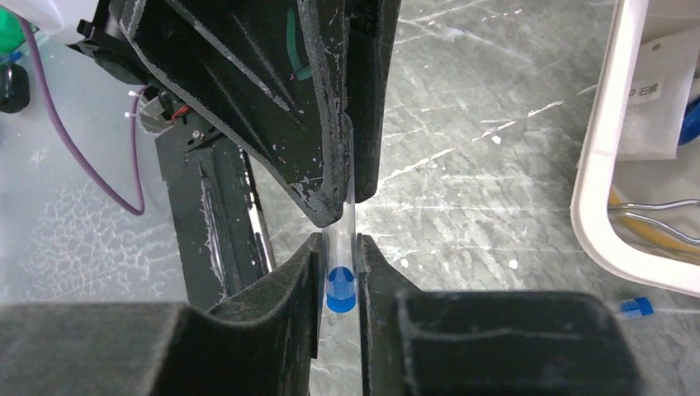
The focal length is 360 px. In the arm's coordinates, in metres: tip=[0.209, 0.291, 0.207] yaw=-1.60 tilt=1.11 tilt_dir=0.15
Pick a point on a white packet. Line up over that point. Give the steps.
White packet: at (667, 59)
Where the gripper would land: (424, 258)
Offset right in the picture: about 0.187 m
Offset up in the picture: about 0.135 m
Picture right, in the arm's axes = (cos(yaw), sin(yaw)) = (cos(-1.60), sin(-1.60)) = (-0.029, -1.000)
Picture up, in the arm's axes = (-sin(yaw), cos(yaw)) = (1.000, -0.029)
Move = offset right * picture right + offset up * picture up = 0.187 * (-0.029, -1.000) + 0.135 * (1.000, -0.029) = (0.130, -0.191) m
New position = tip + move = (0.209, 0.291) + (0.130, -0.191) = (0.339, 0.100) m
Length of the move = sqrt(0.130^2 + (-0.191)^2) = 0.231 m
Lined up to begin with (within 0.02 m)? 0.231 >= 0.02, so no
